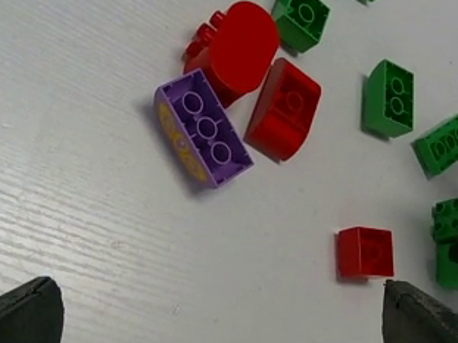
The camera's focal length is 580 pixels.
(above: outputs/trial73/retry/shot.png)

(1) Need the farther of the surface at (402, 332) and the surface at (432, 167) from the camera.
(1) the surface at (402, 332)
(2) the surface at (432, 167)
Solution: (2)
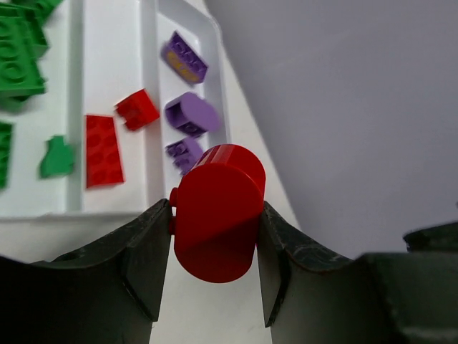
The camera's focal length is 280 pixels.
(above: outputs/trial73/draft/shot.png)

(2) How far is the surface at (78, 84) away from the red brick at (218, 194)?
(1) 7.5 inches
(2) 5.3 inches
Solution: (1)
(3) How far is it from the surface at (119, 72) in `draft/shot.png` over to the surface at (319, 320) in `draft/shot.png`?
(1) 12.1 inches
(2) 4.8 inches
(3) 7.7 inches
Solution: (1)
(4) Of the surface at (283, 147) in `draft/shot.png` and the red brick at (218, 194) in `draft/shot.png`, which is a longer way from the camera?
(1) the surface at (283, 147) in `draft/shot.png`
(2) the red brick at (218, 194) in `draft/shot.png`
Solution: (1)
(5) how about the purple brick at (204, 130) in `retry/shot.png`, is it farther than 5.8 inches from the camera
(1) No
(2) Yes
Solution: (2)
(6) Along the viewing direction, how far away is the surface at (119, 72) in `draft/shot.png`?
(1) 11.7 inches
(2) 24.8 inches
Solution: (1)
